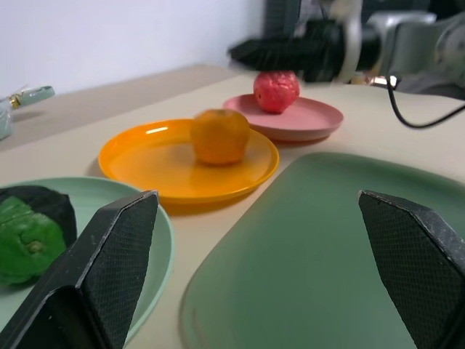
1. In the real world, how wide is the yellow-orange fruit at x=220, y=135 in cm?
6.5
